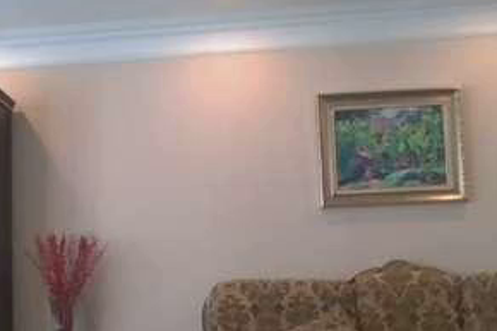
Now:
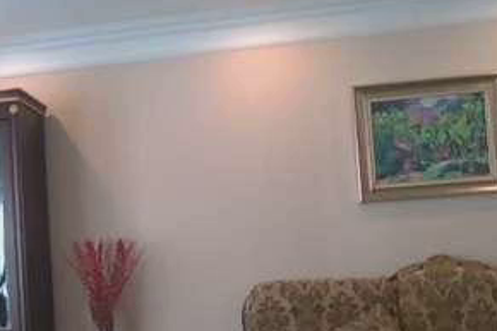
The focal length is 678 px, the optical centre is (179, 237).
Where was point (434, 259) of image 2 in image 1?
[392, 264]
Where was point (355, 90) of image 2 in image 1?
[319, 98]
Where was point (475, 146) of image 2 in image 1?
[433, 157]
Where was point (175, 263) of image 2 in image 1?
[137, 261]
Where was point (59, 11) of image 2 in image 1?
[32, 7]
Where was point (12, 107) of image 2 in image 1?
out of view
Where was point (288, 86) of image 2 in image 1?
[255, 92]
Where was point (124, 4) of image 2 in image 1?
[96, 3]
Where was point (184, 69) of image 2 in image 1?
[153, 71]
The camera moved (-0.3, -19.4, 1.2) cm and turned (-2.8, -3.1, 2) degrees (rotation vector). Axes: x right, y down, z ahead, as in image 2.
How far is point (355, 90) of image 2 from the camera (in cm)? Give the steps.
Same point in image 1: (319, 98)
Lens distortion: small
Without the rotation = (319, 98) rotated by (2.8, 3.1, -2) degrees = (354, 55)
Shift in y = 55 - 90 = -35 px
Pixels from centre = 55 - 237 = -182 px
Depth = (focal length * move down - pixels from centre * move ahead) / shift = (678 * (-19.4) - (-182) * 1.2) / (-35) = (-13153.2 - (-218.4)) / (-35) = -12934.8 / (-35) = 369.6 cm
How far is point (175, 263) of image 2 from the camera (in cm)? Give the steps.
Same point in image 1: (137, 261)
Lens distortion: small
Without the rotation = (137, 261) rotated by (2.8, 3.1, -2) degrees = (174, 229)
Shift in y = 229 - 263 = -34 px
Pixels from centre = 229 - 237 = -8 px
Depth = (focal length * move down - pixels from centre * move ahead) / shift = (678 * (-19.4) - (-8) * 1.2) / (-34) = (-13153.2 - (-9.6)) / (-34) = -13143.6 / (-34) = 386.6 cm
